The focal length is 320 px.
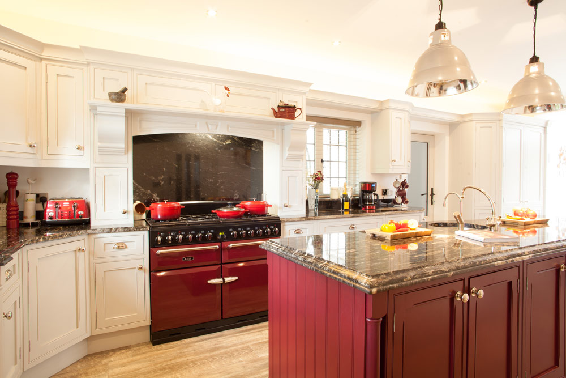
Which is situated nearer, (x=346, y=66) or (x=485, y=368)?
(x=485, y=368)

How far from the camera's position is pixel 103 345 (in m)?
2.64

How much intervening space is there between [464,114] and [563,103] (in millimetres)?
3635

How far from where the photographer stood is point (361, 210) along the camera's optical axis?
4.20 metres

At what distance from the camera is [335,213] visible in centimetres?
379

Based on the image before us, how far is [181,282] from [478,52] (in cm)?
400

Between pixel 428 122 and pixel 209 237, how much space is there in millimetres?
4287

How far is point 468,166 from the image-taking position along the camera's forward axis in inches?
210

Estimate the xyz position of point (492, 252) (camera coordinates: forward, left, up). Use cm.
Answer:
(159, -103, -31)

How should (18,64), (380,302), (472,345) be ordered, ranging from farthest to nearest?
1. (18,64)
2. (472,345)
3. (380,302)

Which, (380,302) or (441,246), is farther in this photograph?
(441,246)

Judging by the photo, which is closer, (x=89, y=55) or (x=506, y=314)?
(x=506, y=314)

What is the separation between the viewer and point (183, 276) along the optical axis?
9.04ft

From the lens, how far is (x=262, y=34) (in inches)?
126

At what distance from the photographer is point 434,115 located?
16.8ft

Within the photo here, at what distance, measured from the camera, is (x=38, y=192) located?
2867mm

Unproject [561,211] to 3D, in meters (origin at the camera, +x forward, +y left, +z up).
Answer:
(6.03, -5.22, -0.41)

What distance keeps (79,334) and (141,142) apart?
5.63 ft

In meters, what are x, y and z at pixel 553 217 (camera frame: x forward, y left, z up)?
(2.96, -2.49, -0.27)

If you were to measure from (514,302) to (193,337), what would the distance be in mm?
2410

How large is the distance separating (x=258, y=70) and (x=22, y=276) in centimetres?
302

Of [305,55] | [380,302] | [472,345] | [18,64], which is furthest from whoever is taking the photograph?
[305,55]

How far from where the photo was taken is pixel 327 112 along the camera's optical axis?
4328 millimetres
